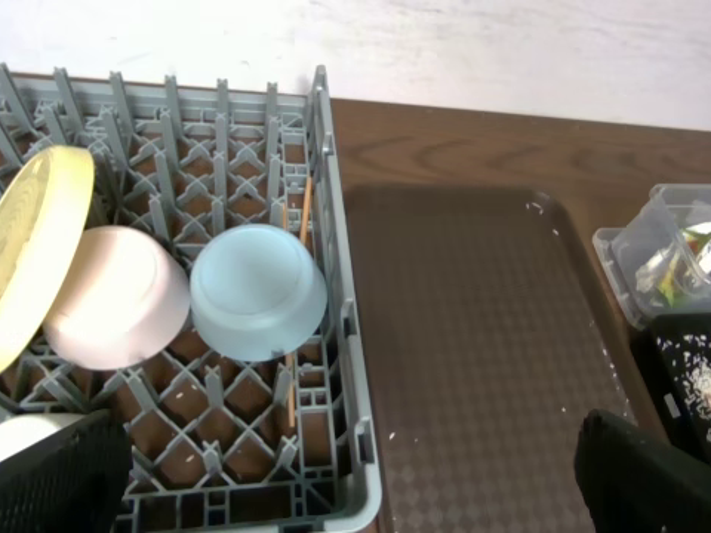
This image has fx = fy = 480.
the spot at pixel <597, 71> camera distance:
666 mm
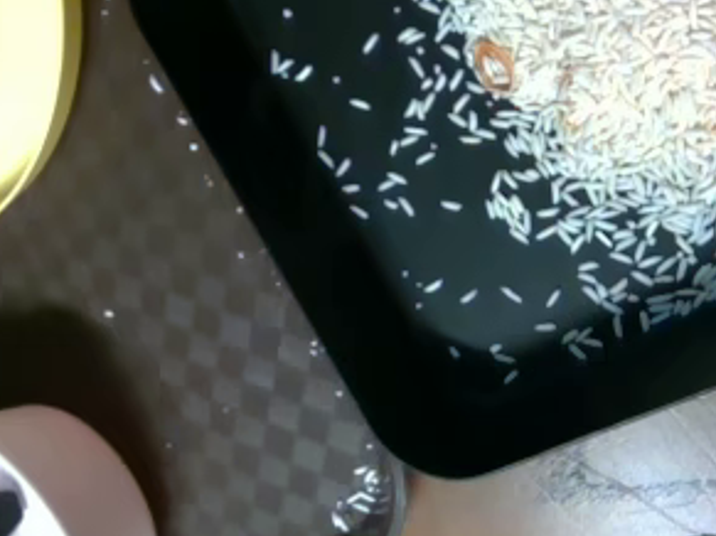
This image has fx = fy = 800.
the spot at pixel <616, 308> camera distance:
235 mm
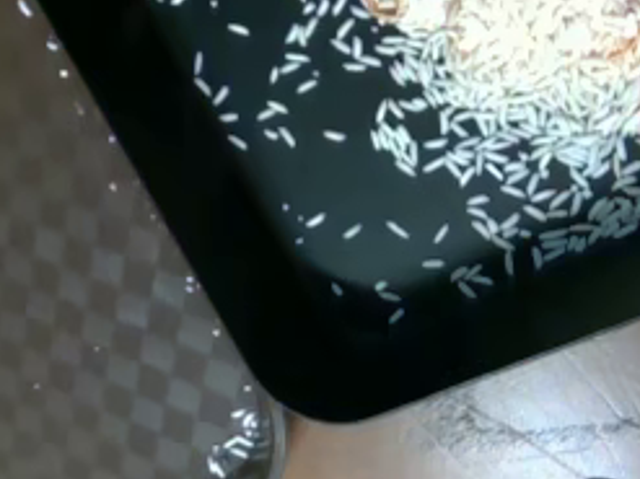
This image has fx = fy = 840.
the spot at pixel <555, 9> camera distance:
220 mm
